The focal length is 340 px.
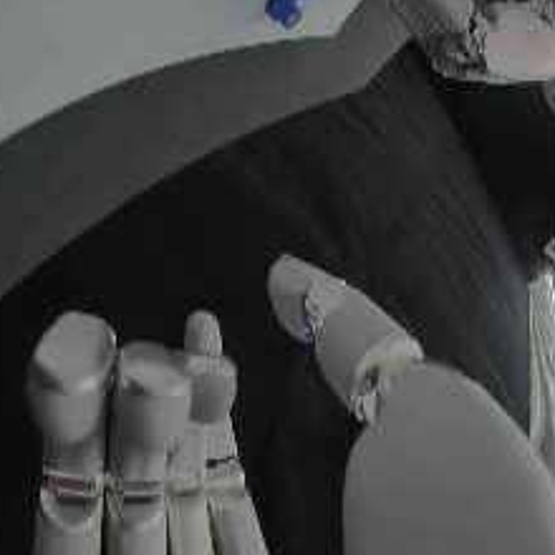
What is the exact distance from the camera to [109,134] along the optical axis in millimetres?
226

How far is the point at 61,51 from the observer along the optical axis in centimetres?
13.1

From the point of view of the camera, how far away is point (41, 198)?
0.661ft

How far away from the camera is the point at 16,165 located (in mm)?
162

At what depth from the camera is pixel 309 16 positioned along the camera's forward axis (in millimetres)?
297

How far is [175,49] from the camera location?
0.661 feet

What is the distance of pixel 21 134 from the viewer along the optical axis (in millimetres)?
154

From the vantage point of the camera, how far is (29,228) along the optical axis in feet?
0.68
